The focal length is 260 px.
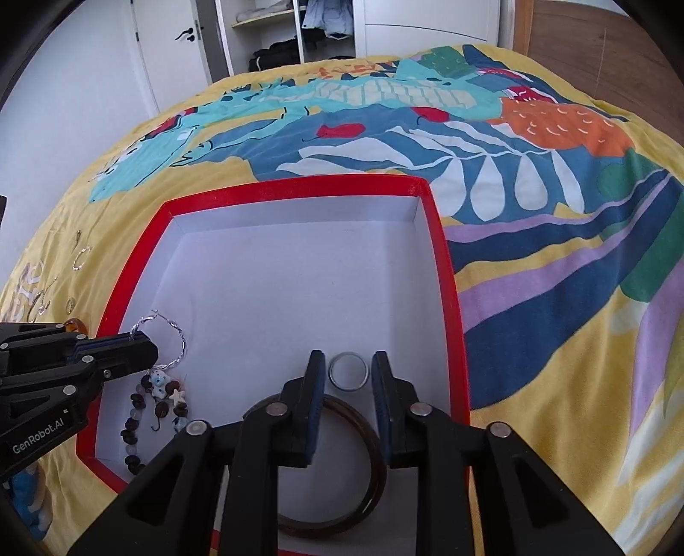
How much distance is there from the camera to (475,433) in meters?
0.07

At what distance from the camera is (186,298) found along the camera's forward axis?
0.16 meters

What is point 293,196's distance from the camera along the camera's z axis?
0.563ft

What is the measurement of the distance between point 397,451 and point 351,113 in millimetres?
397

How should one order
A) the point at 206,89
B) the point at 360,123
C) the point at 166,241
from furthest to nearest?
the point at 206,89 → the point at 360,123 → the point at 166,241

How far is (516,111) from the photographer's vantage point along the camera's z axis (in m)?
0.29

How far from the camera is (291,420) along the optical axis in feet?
0.25

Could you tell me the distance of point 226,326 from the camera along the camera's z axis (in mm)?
149

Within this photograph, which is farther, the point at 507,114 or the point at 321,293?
the point at 507,114

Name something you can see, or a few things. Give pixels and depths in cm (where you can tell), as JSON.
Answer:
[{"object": "wardrobe", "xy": [299, 34]}, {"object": "red box", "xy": [444, 265], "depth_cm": 12.1}, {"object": "silver hoop earring", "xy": [169, 337]}, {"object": "silver ring", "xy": [349, 371]}, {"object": "dark brown bangle", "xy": [376, 470]}]

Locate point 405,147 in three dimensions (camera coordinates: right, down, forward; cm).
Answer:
(5.8, -14.6, 23.6)

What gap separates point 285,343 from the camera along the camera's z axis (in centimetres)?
14.2

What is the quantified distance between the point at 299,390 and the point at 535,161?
1.064 ft

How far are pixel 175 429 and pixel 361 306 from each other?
0.441 ft

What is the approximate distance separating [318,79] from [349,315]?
0.67 m

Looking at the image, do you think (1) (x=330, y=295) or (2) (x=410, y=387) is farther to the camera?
(1) (x=330, y=295)

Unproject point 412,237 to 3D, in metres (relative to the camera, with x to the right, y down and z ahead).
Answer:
(0.043, -0.036, 0.169)

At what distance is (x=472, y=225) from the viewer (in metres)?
0.18
